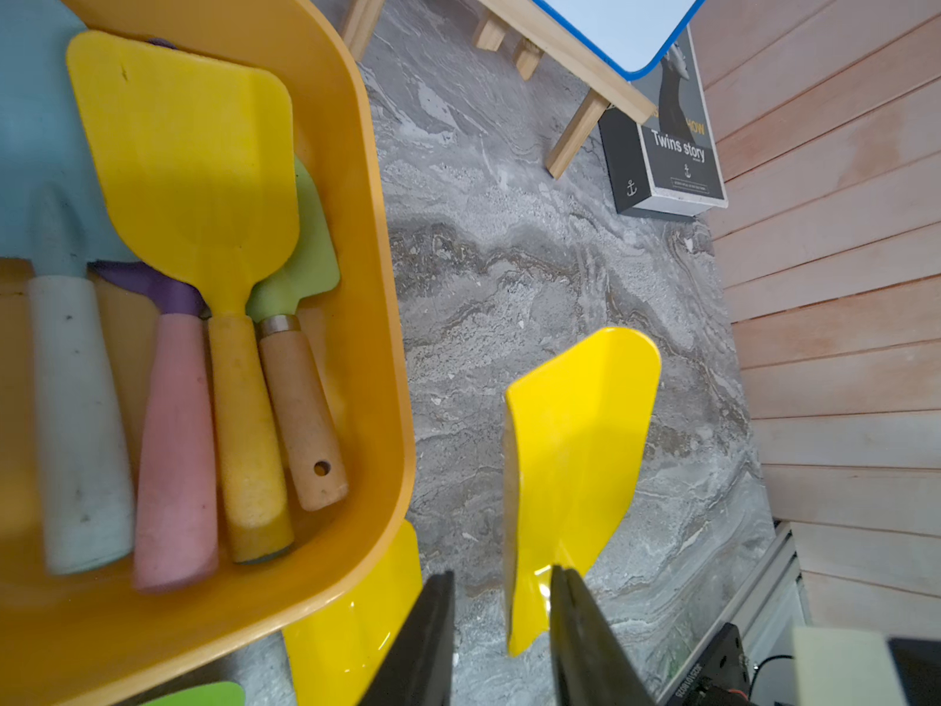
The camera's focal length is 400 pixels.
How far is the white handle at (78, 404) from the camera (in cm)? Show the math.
Real size ~ 10.1 cm
Edge pixels: (67, 275), (93, 567)
Size in the image = sqrt((93 - 67)**2 + (567 - 275)**2) = 293 px
Distance = focal length * real size / size in the image = 400 * 10.1 / 293 = 13.8 cm
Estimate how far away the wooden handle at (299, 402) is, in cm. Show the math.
Real size ~ 7.9 cm
Edge pixels: (281, 331), (326, 505)
Size in the image = sqrt((326 - 281)**2 + (505 - 331)**2) = 180 px
Distance = focal length * real size / size in the image = 400 * 7.9 / 180 = 17.6 cm
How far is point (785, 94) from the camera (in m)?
0.502
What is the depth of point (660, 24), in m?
0.264
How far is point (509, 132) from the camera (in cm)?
32.9
